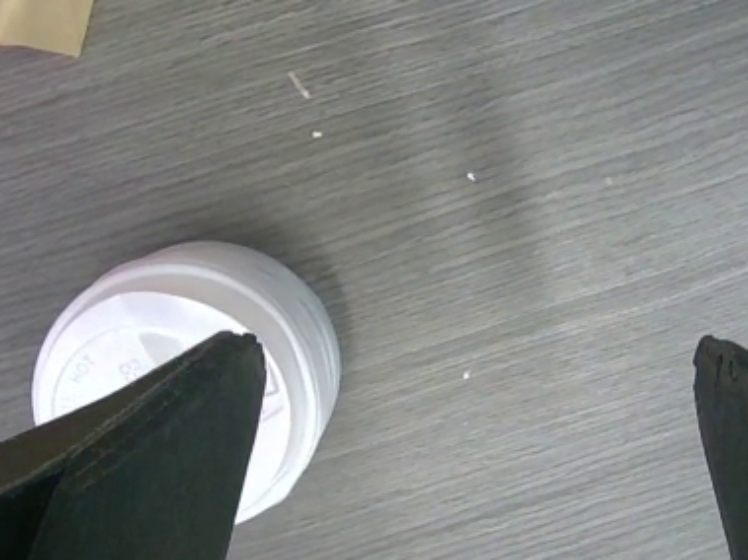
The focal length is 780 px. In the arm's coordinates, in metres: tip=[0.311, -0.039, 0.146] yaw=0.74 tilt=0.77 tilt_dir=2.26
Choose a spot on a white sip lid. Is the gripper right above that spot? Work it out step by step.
White sip lid: pixel (164, 302)
Going straight down, the gripper lands at: (461, 262)
Offset right in the image ≈ -0.089 m
Offset up in the image ≈ -0.005 m
Image right, in the arm's axes = (cos(yaw), sin(yaw)) = (cos(0.74), sin(0.74)) = (0.738, 0.674)
Image up, in the arm's axes = (-sin(yaw), cos(yaw)) = (-0.674, 0.738)
Move = offset right * image right + offset up * image up = -0.089 * (0.738, 0.674) + (-0.005) * (-0.674, 0.738) = (-0.062, -0.064) m
Target = tip + move = (0.311, -0.039) + (-0.062, -0.064) = (0.249, -0.103) m
Length of the move = sqrt((-0.062)^2 + (-0.064)^2) = 0.089 m
Lined up (within 0.02 m)? 0.089 >= 0.02, so no
